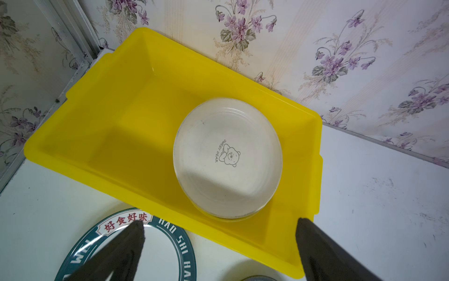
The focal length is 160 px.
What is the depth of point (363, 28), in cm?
27.4
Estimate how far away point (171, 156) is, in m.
0.300
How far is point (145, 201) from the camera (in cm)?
18.5
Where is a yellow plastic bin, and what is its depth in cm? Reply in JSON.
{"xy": [116, 114], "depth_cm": 29.2}
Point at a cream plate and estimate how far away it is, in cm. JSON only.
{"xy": [227, 158], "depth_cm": 29.9}
